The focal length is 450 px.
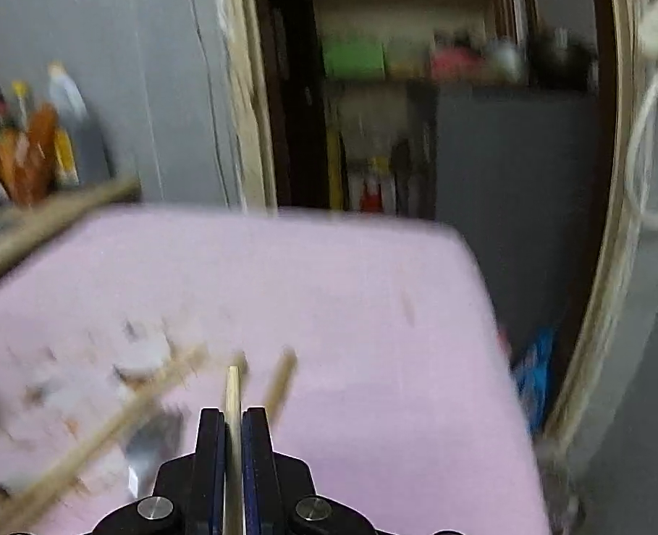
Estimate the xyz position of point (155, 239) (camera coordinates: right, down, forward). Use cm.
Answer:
(-19.0, -3.3, 46.8)

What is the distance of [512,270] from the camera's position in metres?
1.172

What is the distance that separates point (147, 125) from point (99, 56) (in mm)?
174

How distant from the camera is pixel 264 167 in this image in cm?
79.6

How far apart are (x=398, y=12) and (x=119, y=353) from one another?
6.415ft

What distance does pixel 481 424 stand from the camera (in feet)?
0.727

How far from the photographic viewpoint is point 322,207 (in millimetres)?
1642

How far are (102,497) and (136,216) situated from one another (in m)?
0.431

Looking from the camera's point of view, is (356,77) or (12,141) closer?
(12,141)

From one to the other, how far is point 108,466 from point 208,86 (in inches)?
26.77

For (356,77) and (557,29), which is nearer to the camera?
(557,29)

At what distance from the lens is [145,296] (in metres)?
0.358

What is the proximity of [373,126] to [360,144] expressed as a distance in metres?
0.102

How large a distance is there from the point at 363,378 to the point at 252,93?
0.612m

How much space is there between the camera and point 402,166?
65.75 inches

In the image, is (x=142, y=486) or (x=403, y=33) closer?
(x=142, y=486)

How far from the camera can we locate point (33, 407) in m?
0.228

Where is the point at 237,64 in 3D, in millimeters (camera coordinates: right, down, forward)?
(-142, -353, 705)

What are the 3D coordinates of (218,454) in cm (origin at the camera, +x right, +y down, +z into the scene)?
(-2.4, 4.2, 9.2)

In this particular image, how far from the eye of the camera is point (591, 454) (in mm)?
908

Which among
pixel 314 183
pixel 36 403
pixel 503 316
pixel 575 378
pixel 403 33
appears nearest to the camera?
pixel 36 403

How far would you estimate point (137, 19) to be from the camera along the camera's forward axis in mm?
665

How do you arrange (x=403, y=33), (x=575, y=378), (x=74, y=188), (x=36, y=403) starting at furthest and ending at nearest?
(x=403, y=33) > (x=575, y=378) > (x=74, y=188) > (x=36, y=403)
